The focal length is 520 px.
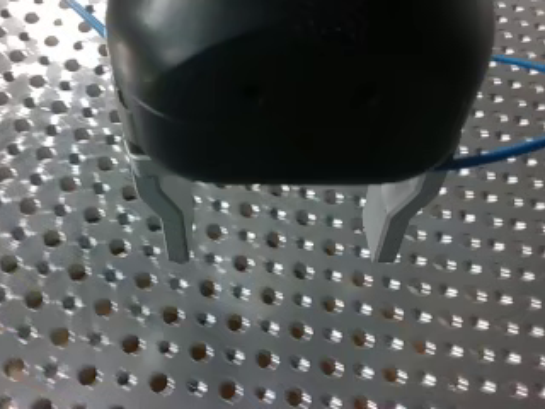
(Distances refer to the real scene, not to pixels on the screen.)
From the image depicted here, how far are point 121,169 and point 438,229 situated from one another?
0.161 meters

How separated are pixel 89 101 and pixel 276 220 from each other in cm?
11.4

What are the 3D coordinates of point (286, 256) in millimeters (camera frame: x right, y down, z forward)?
(7, 24, 243)

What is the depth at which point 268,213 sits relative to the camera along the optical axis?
0.828ft

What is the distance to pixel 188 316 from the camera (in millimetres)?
221

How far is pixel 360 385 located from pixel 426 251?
7.7 cm

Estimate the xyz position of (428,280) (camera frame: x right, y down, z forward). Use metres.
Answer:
(0.075, 0.037, 0.253)

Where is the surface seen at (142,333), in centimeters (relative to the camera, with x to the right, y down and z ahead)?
(-5.5, 5.4, 21.3)

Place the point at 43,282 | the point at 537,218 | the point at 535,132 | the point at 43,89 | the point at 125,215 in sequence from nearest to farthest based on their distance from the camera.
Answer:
1. the point at 43,282
2. the point at 125,215
3. the point at 43,89
4. the point at 537,218
5. the point at 535,132

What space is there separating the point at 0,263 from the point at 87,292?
0.039 metres

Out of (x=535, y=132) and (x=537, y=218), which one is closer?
(x=537, y=218)

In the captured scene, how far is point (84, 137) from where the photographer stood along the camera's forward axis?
0.828 ft

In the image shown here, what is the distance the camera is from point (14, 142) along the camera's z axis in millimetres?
243

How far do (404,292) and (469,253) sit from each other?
0.044 meters

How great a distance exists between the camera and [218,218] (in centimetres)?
24.5

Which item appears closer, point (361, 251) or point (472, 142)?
point (361, 251)

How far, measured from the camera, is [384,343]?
233 millimetres

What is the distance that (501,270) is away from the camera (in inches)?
10.39

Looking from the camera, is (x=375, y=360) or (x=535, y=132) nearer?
(x=375, y=360)

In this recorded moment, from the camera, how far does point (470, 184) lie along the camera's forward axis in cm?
28.5

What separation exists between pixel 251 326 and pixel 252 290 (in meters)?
0.016

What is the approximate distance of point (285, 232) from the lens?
249 mm

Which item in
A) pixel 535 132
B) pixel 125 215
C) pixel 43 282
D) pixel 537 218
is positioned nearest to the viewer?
pixel 43 282
